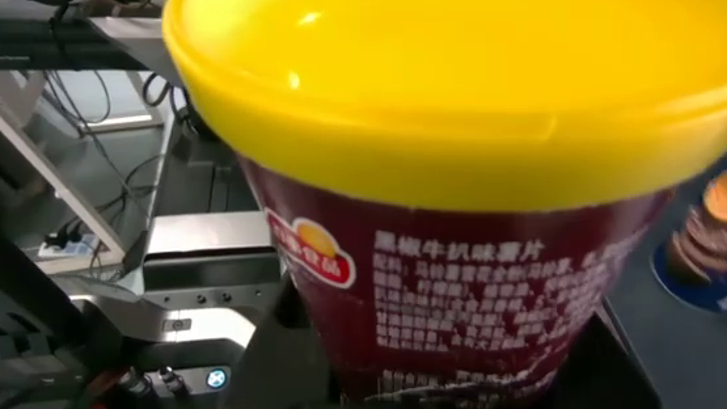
The spot at (163, 251) lies at roughly 0.454 m from the camera.
The spot at (203, 210) has a depth from the camera of 0.501 m.
Between the spot at (203, 210) and the spot at (88, 380), the distance is 0.226 m.
Of the spot at (117, 146) and the spot at (81, 22), the one in front from the camera's view is the spot at (81, 22).
Measured in 3D, the distance from the spot at (163, 251) to the spot at (126, 199) is 1.416 m.
The camera sees the spot at (113, 135) at a depth of 1.957 m.
